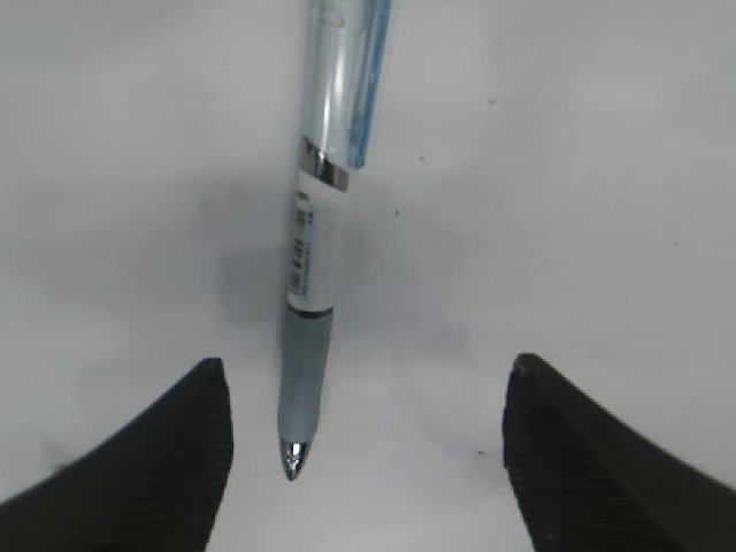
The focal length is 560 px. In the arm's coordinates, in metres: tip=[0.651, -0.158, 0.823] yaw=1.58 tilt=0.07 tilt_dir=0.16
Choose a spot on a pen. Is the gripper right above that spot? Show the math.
Pen: at (313, 265)
Going straight down, the gripper lands at: (361, 289)
Error right in the image ≈ -0.012 m
Error up in the image ≈ 0.013 m
Image right, in the arm's axes = (cos(yaw), sin(yaw)) = (cos(1.58), sin(1.58)) = (-0.009, 1.000)
Image up, in the arm's axes = (-sin(yaw), cos(yaw)) = (-1.000, -0.009)
Move = error right × image right + error up × image up = -0.012 × (-0.009, 1.000) + 0.013 × (-1.000, -0.009) = (-0.013, -0.012) m
Goal = tip + move = (0.651, -0.158) + (-0.013, -0.012) = (0.638, -0.170) m
Length of the move = √((-0.013)² + (-0.012)²) = 0.018 m
Lined up (within 0.02 m)? 0.018 < 0.02, so yes
